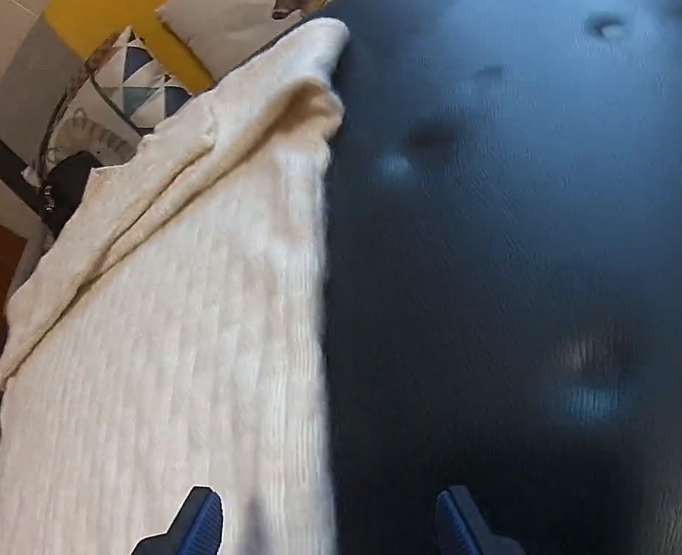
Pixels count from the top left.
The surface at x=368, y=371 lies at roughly 6.6 inches from the camera.
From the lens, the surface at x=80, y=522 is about 8.1 inches away.
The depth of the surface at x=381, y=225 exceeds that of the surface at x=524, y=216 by 1.6 inches.
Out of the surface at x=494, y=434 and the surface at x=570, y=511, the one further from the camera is the surface at x=494, y=434.
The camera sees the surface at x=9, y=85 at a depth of 36.3 inches.
